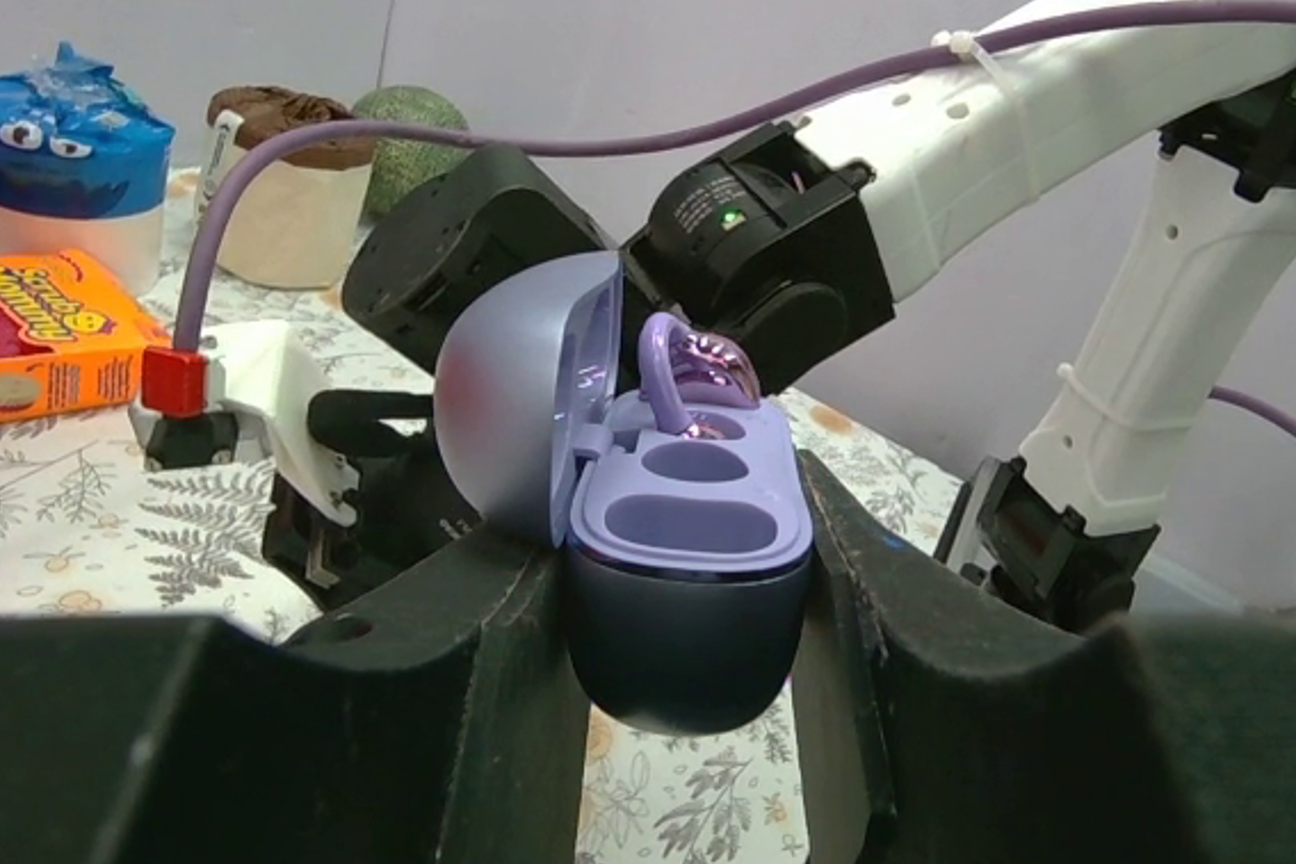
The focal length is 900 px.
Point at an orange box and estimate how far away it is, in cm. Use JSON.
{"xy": [67, 331], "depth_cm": 47.3}
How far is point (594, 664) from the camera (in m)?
0.10
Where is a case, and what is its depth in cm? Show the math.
Pixel: (585, 491)
Opposite edges: (512, 279), (775, 696)
Size in pixels = sqrt((775 - 512)^2 + (696 - 279)^2) = 493 px
Real size ≈ 5.6 cm
Depth = focal length * real size / size in pixels = 900 * 5.6 / 493 = 10.2 cm
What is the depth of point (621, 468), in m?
0.11
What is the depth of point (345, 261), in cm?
70.0
